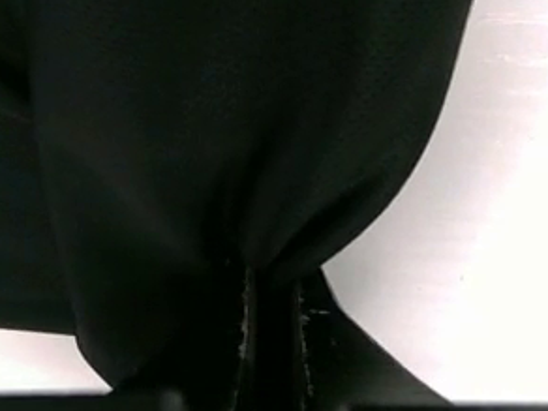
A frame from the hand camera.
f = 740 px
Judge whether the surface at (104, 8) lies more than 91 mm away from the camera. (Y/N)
Y
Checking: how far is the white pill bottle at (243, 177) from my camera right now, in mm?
Can't see any white pill bottle
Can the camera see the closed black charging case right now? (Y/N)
N
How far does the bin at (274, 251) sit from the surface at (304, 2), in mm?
Not in view
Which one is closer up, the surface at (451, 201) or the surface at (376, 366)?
The surface at (376, 366)
